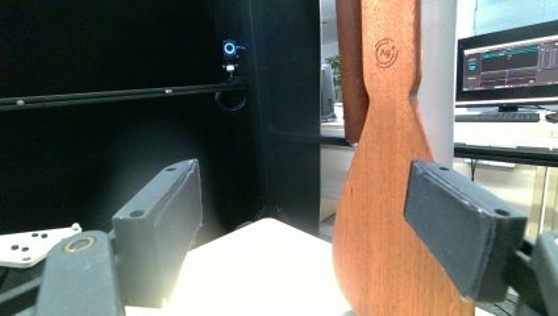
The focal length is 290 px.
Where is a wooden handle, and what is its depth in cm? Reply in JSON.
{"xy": [394, 279], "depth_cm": 14.1}
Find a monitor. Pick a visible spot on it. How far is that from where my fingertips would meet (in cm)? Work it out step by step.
Where the fingertips would meet: at (300, 173), depth ~ 11.2 cm
Monitor: at (506, 73), depth ~ 134.7 cm
Forward = object depth - fingertip depth = 134.7 - 11.2 = 123.5 cm
Right of the fingertips ~ 107.3 cm
Down from the fingertips ~ -40.5 cm
Distance = sqrt(forward**2 + right**2 + down**2) = sqrt(123.5**2 + 107.3**2 + (-40.5)**2) = 168.5 cm
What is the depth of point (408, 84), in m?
0.119
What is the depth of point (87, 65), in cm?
109.9
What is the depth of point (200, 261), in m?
0.588
